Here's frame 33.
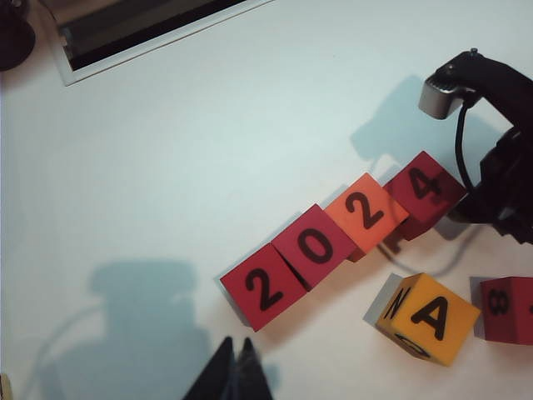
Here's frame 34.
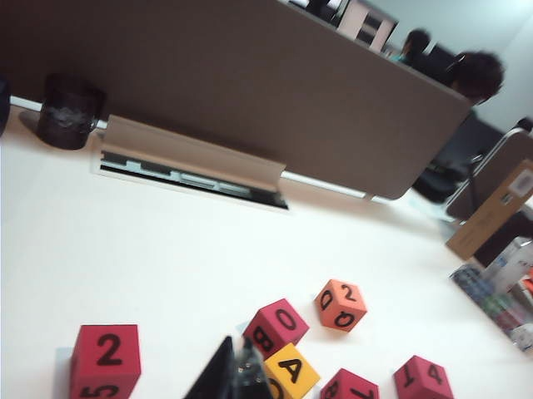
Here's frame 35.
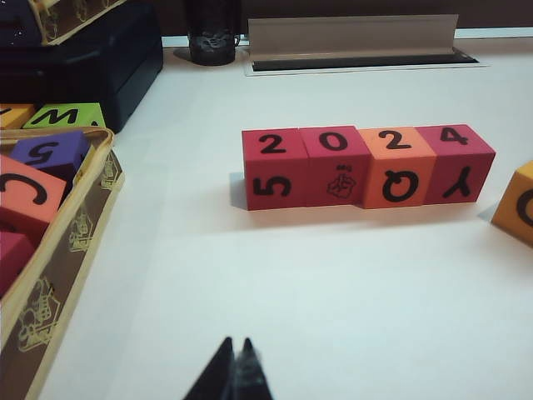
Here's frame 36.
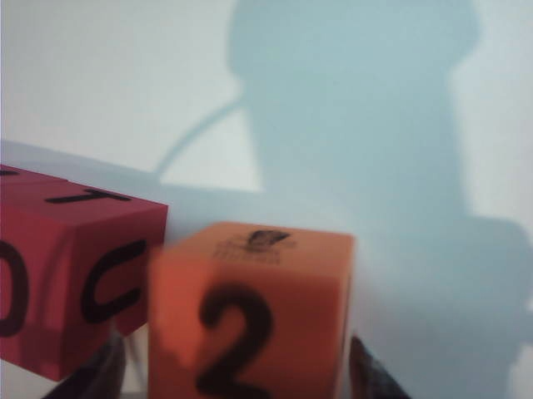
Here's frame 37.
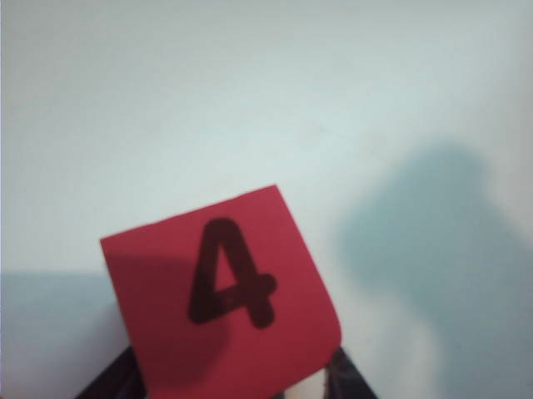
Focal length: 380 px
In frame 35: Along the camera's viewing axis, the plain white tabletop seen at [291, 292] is 25.5 cm out.
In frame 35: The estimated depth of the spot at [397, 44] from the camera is 67.9 cm.
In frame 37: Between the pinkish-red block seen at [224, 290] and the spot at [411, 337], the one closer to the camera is the pinkish-red block seen at [224, 290].
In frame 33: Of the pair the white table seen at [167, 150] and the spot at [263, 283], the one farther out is the white table seen at [167, 150].
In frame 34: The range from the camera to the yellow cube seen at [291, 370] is 41.0 cm.
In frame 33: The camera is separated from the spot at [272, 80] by 40.9 cm.
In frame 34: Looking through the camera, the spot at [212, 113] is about 75.3 cm away.
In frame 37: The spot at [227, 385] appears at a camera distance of 8.7 cm.
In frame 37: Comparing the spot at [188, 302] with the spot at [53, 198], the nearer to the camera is the spot at [188, 302].
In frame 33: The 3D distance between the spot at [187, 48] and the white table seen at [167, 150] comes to 12.3 cm.
